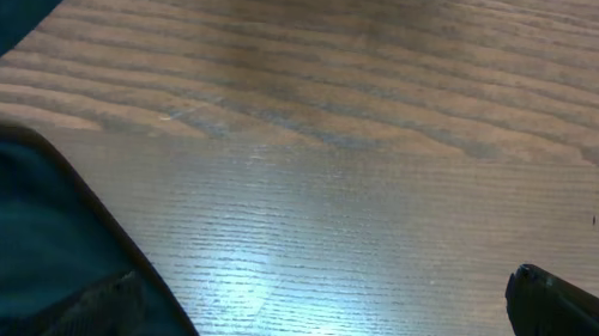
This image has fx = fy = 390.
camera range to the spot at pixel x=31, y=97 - 9.2 in
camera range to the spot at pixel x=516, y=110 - 9.4 in
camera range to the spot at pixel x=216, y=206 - 9.5 in
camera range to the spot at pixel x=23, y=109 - 9.2 in
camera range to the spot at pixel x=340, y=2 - 9.1 in
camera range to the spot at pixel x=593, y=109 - 9.4 in
